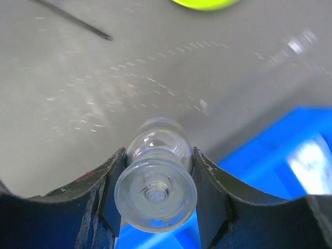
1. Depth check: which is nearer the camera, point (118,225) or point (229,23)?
point (118,225)
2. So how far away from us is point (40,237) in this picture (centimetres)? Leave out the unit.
4.6
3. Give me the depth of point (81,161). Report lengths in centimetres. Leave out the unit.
30.1
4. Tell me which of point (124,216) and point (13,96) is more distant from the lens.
point (13,96)
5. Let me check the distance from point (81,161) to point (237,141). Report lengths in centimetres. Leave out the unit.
23.4
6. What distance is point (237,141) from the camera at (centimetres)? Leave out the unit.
30.5
